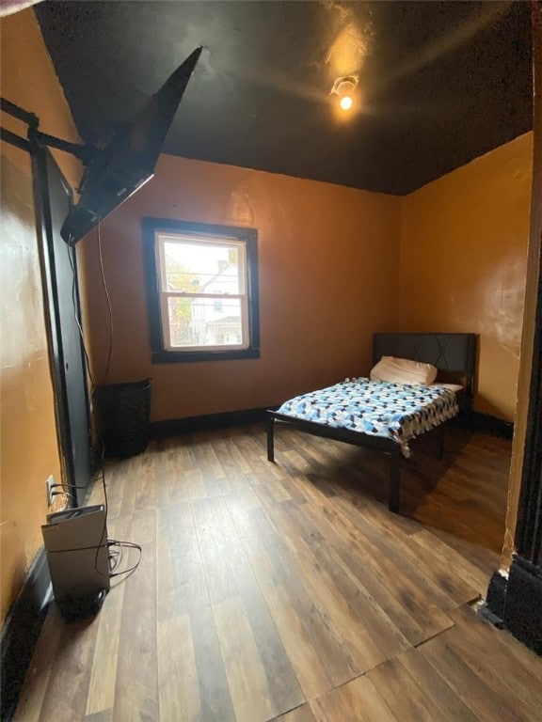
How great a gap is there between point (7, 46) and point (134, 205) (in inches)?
60.3

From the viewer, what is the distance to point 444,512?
168cm

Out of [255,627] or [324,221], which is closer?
[255,627]

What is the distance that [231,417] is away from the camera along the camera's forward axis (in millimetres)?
3213

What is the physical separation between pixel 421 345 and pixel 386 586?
8.95 feet

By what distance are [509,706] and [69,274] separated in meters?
2.76

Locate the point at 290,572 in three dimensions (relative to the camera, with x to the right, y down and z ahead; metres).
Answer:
(0.09, 0.98, 1.29)

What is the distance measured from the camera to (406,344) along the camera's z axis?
137 inches

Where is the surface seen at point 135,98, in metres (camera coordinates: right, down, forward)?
(-0.99, -1.91, 2.04)

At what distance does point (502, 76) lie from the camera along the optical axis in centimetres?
189

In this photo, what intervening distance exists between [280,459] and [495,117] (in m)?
3.33

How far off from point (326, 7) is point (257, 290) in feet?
6.77

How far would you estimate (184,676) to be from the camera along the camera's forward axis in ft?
2.99

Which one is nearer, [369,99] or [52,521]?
[52,521]

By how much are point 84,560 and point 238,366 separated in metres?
2.23

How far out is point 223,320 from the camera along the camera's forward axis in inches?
124

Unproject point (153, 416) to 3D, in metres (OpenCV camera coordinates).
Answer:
(-1.22, 0.58, 2.92)

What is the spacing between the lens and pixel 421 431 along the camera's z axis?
6.59 ft

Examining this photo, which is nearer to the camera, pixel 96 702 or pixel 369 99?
pixel 96 702

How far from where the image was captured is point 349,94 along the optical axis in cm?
200

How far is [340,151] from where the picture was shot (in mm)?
2740

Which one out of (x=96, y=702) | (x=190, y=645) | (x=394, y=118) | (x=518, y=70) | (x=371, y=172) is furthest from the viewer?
(x=371, y=172)

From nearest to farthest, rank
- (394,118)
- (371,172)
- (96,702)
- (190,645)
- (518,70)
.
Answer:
(96,702)
(190,645)
(518,70)
(394,118)
(371,172)
